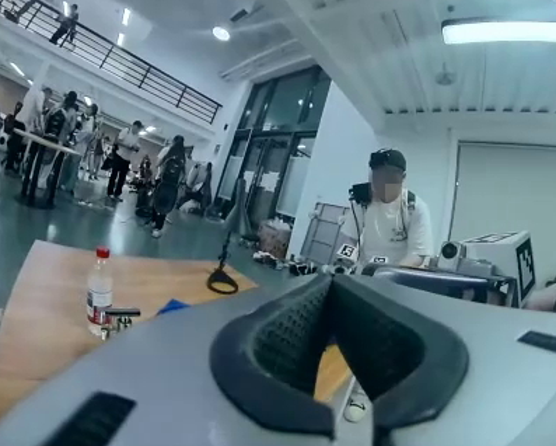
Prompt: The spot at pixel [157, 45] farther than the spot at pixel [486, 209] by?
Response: ~225 centimeters.

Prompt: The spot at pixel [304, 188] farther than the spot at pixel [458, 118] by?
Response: ~164 centimeters.

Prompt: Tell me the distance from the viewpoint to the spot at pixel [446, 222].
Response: ~209 centimeters.

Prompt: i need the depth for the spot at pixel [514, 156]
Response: ~152 centimeters.

